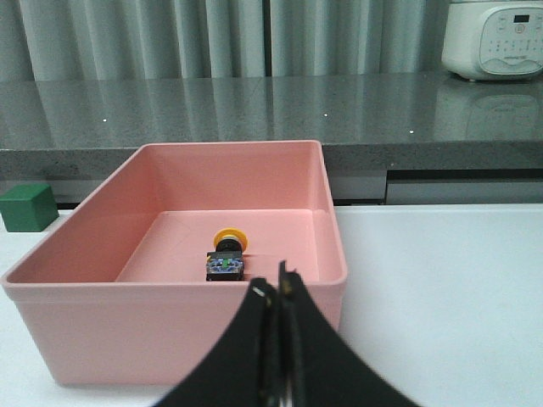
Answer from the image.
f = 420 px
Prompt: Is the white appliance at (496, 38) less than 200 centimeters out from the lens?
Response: Yes.

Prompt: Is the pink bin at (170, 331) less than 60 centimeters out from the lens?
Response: Yes.

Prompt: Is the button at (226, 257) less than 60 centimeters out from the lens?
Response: Yes.

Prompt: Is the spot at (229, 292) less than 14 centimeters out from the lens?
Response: No.

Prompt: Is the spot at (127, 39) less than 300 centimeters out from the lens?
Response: Yes.

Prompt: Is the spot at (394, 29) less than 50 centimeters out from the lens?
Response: No.

